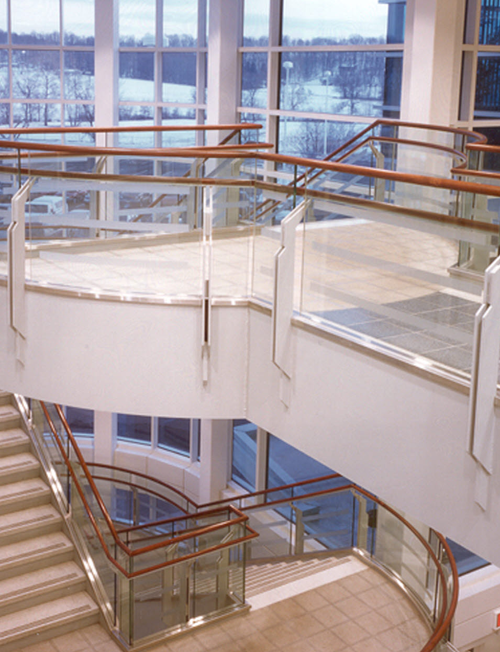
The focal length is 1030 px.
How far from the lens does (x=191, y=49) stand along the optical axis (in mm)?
19683

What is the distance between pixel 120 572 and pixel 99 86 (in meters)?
10.9

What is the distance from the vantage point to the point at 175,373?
8.36 meters

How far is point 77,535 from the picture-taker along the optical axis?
9985 millimetres

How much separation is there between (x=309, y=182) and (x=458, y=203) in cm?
171

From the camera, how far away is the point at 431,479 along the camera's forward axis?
612 centimetres

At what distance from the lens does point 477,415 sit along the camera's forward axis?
18.6 feet

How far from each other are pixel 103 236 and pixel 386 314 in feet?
10.7

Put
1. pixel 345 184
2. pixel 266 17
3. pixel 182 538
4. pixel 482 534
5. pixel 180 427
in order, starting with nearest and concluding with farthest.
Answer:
pixel 482 534 < pixel 345 184 < pixel 182 538 < pixel 266 17 < pixel 180 427

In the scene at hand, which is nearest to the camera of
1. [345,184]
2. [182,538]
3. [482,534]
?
[482,534]

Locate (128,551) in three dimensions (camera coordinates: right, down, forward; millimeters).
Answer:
(-1079, 2002, 8994)

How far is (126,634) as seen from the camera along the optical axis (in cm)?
889

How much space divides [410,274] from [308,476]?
44.1 feet

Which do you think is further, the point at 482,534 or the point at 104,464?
the point at 104,464

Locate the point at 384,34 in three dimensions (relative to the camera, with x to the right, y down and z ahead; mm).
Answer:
(1774, -3895, 14644)

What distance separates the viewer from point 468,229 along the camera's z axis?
5776 mm

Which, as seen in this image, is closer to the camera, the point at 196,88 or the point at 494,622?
the point at 494,622

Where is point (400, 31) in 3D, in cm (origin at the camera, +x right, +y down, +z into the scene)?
(194, -384, 1429)

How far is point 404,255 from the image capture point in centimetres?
636

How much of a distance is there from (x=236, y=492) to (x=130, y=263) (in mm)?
9891

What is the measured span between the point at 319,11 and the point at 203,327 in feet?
29.4

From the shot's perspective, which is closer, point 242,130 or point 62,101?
point 242,130

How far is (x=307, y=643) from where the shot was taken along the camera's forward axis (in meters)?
9.12
